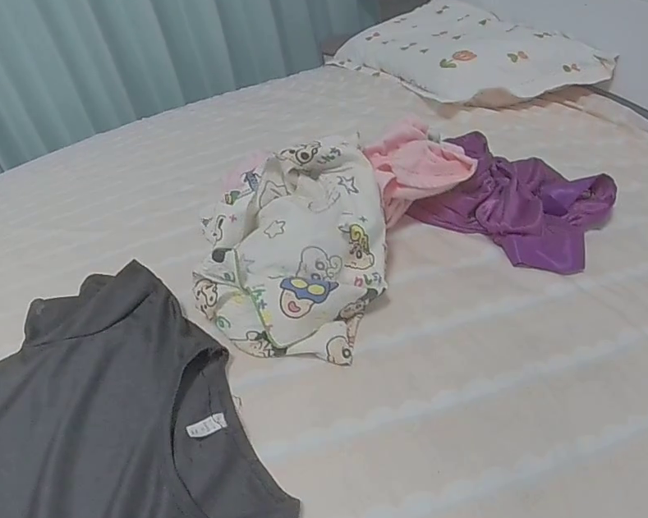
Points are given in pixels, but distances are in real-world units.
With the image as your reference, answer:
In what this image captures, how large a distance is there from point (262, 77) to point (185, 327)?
1506mm

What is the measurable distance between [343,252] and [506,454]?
0.712 ft

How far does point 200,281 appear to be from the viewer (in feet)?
1.349

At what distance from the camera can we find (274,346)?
372 millimetres

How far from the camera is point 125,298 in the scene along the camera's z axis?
0.433m

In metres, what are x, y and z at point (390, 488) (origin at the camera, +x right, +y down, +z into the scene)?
(0.054, 0.149, 0.276)

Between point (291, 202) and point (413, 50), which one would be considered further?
point (413, 50)

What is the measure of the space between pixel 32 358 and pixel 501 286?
504 millimetres

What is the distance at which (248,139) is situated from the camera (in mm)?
897

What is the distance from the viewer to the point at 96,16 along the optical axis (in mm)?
1352

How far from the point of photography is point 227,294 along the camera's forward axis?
388 millimetres

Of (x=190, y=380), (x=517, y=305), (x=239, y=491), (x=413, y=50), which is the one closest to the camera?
(x=239, y=491)

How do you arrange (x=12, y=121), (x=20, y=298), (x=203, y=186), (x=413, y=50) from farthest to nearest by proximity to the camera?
(x=12, y=121), (x=413, y=50), (x=203, y=186), (x=20, y=298)

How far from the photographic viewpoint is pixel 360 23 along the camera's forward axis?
1.779 meters

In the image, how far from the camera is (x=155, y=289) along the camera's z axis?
44.1cm

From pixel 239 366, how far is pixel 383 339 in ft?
0.434

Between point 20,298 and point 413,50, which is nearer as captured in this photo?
point 20,298

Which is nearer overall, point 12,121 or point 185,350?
point 185,350

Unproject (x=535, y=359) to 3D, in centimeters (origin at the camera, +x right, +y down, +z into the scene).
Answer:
(18.5, 7.4, 37.3)

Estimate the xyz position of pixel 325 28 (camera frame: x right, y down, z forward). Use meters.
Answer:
(0.060, -0.907, 1.729)

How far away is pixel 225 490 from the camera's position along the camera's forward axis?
0.266 m

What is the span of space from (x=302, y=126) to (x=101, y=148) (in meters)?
0.570

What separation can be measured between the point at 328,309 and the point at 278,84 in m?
1.086
